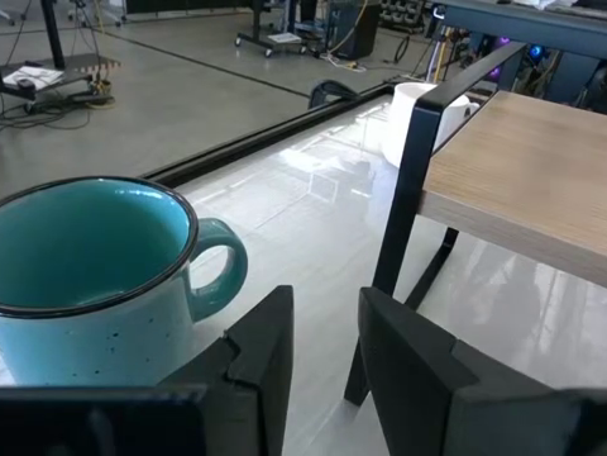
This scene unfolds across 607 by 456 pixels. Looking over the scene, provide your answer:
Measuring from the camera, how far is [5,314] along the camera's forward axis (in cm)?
14.7

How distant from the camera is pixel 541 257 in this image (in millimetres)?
147

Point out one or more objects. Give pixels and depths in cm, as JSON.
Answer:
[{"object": "teal mug", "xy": [85, 291], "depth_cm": 24.7}]

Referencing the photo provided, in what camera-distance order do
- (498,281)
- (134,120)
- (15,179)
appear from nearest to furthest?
(498,281), (15,179), (134,120)

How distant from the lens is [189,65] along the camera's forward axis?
2931 mm

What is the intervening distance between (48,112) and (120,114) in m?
0.37

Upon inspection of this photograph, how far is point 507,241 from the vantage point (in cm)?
15.1

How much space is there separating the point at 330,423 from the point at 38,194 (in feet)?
0.69

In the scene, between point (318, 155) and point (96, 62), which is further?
point (96, 62)

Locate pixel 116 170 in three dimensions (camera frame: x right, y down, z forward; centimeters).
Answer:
(-81.9, -25.2, 176.9)

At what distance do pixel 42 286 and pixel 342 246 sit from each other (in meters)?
0.24

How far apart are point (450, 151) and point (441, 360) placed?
0.465ft

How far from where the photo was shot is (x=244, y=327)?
79 mm

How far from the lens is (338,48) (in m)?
3.27

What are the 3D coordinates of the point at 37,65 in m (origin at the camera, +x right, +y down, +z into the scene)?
(-1.562, -0.954, 2.340)

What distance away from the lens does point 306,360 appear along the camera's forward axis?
0.27 m

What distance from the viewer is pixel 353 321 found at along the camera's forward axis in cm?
30.7

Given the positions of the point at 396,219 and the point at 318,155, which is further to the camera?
the point at 318,155
